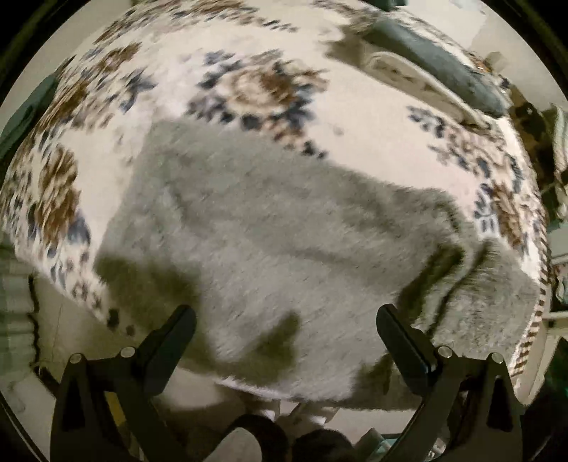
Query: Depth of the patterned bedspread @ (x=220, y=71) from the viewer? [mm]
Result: 223 mm
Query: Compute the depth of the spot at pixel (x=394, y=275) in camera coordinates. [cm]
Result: 17.4 cm
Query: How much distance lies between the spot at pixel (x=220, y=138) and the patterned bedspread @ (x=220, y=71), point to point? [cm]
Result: 13.8 cm
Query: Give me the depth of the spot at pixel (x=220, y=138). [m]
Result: 0.191 m
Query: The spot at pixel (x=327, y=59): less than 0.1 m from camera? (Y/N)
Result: N
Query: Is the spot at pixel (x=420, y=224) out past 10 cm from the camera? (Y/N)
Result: Y
